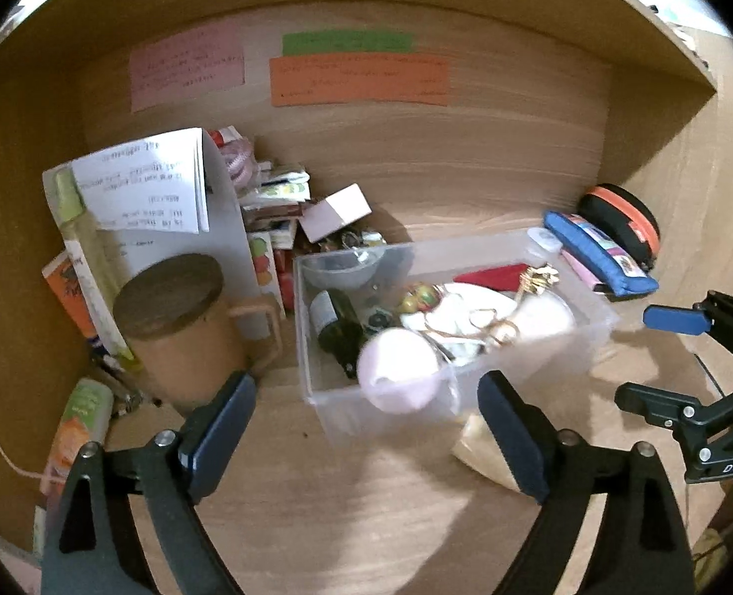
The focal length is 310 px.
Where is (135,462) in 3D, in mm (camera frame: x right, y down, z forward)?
(-61, 44, 54)

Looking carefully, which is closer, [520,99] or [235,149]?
[235,149]

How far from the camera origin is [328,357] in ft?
0.914

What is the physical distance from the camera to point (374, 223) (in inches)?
15.59

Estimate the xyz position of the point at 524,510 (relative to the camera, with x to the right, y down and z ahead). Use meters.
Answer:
(0.111, 0.151, 0.156)

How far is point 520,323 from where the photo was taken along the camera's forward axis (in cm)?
22.7

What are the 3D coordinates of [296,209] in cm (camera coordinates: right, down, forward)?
(-6.5, -8.2, 27.3)

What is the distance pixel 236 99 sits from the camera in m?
0.269

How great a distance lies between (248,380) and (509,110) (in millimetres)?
432

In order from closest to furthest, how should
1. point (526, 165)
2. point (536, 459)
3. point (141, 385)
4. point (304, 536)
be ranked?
point (536, 459), point (304, 536), point (141, 385), point (526, 165)

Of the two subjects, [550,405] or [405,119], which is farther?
[405,119]

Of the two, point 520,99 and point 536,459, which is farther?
point 520,99

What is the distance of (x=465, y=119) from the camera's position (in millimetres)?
330

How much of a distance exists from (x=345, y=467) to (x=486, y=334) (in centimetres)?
14.7

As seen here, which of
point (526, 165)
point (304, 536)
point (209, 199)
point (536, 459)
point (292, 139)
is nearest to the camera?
point (536, 459)

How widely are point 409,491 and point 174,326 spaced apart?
18.8 cm

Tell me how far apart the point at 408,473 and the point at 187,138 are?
269mm

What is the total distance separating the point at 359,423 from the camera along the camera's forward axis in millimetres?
197

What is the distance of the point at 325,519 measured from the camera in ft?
0.539

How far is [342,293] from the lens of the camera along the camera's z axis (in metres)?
0.301

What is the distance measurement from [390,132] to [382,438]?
1.074ft

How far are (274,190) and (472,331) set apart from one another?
212mm

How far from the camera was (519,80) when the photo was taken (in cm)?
29.8
